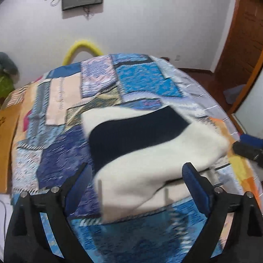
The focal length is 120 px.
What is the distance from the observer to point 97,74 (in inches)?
21.27

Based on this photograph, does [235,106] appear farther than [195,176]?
Yes

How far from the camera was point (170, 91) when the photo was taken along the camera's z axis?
19.41 inches

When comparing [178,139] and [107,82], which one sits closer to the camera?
[178,139]

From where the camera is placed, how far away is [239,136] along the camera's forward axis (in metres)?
0.437

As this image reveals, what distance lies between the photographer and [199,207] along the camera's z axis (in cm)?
6.7

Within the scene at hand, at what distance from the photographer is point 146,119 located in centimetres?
24.1

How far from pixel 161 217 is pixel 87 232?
5.21 inches

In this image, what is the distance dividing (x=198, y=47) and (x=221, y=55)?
0.519 meters

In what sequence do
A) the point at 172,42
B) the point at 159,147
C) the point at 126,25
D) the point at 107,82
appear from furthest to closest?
1. the point at 172,42
2. the point at 126,25
3. the point at 107,82
4. the point at 159,147

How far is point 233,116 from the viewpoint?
105.8cm

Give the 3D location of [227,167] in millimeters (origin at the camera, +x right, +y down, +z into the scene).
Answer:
(326, 127, 320)

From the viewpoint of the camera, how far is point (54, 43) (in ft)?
2.891

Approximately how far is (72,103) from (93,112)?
26.5 cm

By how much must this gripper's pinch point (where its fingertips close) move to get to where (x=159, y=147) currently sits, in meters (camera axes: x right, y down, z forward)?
(0.037, -0.010, 0.049)

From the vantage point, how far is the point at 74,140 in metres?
0.296

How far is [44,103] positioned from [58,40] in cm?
100.5

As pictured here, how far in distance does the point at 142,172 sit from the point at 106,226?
0.123m

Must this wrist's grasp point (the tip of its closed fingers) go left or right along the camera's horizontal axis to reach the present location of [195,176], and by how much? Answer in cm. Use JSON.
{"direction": "right", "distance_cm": 4.4}

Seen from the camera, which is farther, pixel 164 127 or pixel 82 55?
pixel 82 55

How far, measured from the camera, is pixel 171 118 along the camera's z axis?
230 millimetres

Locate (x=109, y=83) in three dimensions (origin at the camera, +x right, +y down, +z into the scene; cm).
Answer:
(-9.6, -20.2, 49.9)

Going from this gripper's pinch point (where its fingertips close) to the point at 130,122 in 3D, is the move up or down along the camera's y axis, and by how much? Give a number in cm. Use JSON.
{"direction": "up", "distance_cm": 5.1}

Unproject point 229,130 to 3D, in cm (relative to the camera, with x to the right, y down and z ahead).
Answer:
(45.9, -0.3, 45.2)

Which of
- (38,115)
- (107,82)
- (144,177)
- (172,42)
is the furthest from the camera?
(172,42)

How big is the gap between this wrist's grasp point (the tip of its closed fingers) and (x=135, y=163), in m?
0.030

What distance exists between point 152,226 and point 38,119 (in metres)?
0.515
